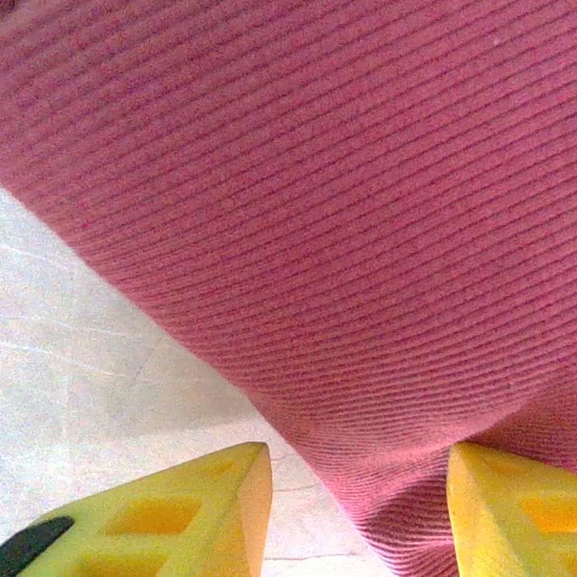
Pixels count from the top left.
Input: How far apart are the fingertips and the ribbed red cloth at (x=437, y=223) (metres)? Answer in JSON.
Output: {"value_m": 0.057}
